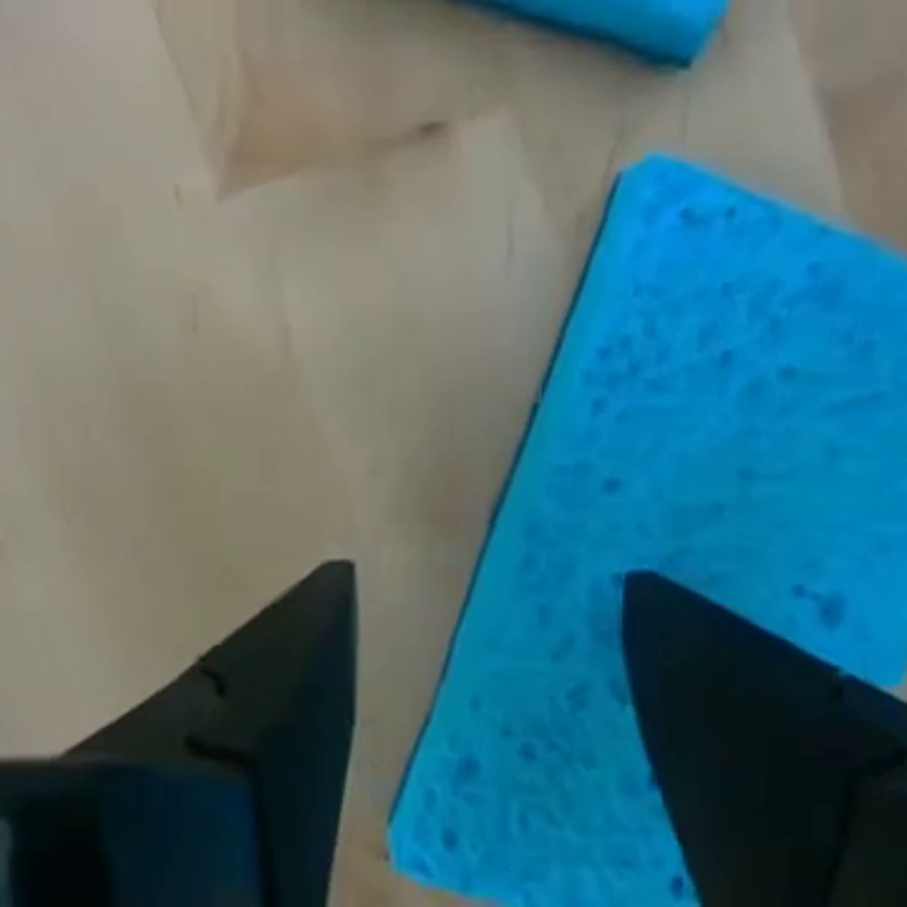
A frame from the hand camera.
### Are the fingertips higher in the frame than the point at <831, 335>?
no

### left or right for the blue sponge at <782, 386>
right

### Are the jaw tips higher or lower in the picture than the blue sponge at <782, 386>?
lower

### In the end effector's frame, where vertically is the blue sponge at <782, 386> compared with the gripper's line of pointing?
up: 2.8 centimetres

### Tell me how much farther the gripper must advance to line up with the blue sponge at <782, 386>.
0.8 centimetres

